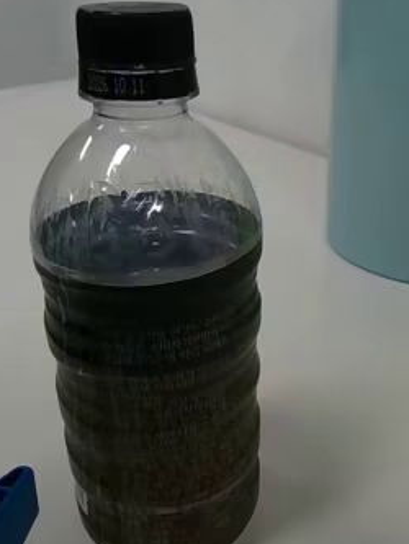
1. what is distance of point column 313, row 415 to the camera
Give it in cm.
29.9
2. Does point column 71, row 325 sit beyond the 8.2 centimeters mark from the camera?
yes
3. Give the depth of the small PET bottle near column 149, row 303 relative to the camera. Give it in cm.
17.3
